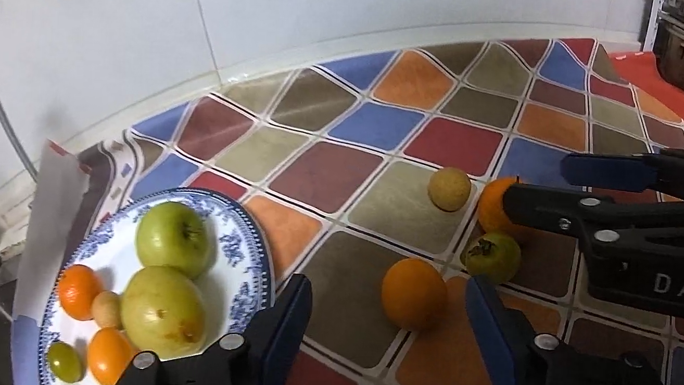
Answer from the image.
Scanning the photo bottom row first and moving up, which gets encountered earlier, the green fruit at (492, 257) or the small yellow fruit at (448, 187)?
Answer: The green fruit.
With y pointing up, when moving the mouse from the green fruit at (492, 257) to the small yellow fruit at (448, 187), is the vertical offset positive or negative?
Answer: Positive.
